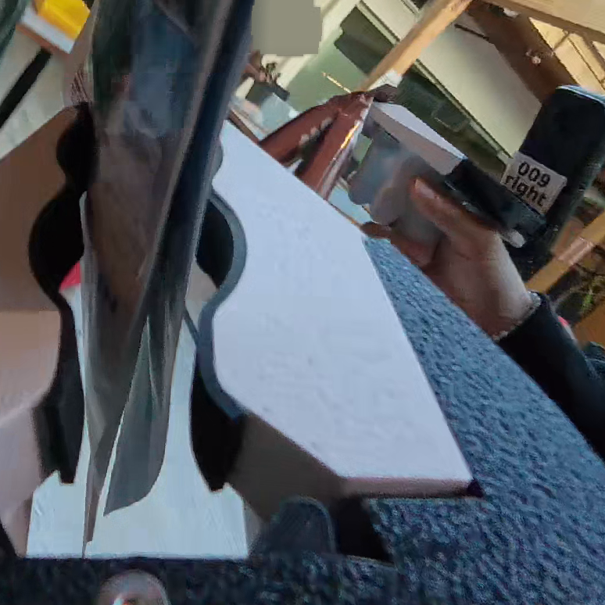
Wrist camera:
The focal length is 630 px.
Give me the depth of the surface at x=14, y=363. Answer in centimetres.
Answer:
7.2 centimetres.
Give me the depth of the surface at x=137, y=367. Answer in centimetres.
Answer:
11.2 centimetres.
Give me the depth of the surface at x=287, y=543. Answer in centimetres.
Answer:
6.4 centimetres.
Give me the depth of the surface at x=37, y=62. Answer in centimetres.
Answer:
215.8 centimetres.
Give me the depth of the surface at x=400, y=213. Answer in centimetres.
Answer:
39.6 centimetres.
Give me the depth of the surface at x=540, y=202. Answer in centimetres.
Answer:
45.8 centimetres.
